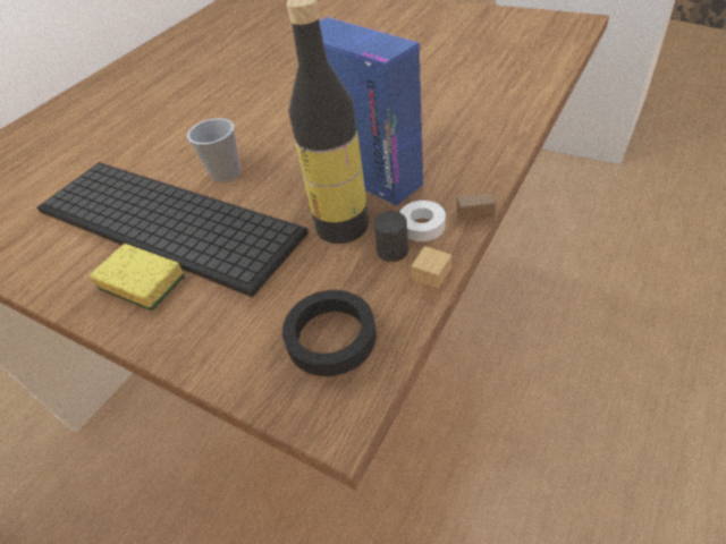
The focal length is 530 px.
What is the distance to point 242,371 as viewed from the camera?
1.943 feet

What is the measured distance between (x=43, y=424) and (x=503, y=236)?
151.2cm

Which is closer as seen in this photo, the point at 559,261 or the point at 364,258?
the point at 364,258

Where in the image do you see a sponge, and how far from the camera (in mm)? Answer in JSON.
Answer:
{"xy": [137, 277], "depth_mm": 676}

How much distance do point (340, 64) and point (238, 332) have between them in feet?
1.167

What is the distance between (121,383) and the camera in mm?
1540

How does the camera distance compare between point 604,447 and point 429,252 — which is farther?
point 604,447

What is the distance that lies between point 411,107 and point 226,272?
32.0 cm

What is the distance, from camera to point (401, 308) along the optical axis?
2.064ft

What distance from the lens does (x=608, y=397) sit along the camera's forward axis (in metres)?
1.352

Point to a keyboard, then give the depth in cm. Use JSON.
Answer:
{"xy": [177, 226], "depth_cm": 75.4}

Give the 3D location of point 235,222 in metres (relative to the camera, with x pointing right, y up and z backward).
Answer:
(-0.181, 0.070, -0.746)

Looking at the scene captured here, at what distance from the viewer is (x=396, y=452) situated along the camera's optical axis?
1312mm

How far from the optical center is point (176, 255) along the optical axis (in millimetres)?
715

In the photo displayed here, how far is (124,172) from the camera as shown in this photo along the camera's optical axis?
0.864 m

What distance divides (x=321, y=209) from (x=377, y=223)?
0.252 feet

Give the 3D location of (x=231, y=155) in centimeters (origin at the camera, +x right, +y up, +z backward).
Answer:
(-20.3, 18.1, -81.7)

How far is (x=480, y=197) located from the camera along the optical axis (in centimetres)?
71.4

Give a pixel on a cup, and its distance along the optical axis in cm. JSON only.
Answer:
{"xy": [219, 151], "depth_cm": 79.6}

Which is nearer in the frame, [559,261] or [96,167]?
[96,167]
